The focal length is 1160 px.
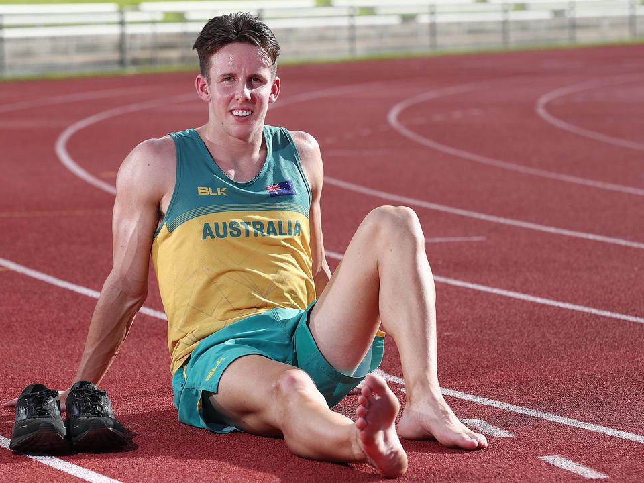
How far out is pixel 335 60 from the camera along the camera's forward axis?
97.3 ft

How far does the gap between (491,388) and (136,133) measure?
11087 mm

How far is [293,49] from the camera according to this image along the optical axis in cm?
3008

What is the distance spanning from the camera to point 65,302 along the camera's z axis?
21.7 feet

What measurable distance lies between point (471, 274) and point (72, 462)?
12.5 ft

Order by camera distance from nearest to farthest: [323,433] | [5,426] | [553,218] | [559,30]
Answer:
[323,433] < [5,426] < [553,218] < [559,30]

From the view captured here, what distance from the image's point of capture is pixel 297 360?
409 cm

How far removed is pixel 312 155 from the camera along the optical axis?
4.52 m

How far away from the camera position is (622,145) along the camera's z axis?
13.6 m

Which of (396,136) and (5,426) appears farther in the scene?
(396,136)

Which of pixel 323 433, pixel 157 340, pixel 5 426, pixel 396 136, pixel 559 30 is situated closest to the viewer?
pixel 323 433

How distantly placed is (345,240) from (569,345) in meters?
3.13

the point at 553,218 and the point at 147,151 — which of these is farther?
the point at 553,218

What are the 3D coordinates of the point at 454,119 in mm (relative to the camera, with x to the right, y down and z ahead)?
(1898, -1744, 16612)

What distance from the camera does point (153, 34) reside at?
27497mm

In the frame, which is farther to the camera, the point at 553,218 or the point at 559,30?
the point at 559,30

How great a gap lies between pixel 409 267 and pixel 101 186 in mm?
7578

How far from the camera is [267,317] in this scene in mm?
4158

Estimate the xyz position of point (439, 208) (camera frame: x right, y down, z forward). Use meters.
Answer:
(0.99, -0.28, 9.74)

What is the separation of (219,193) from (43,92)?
17.7m

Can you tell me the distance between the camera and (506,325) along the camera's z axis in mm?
5919

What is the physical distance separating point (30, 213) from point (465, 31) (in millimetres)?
26078

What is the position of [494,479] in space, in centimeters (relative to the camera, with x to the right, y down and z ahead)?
(53, 74, 358)
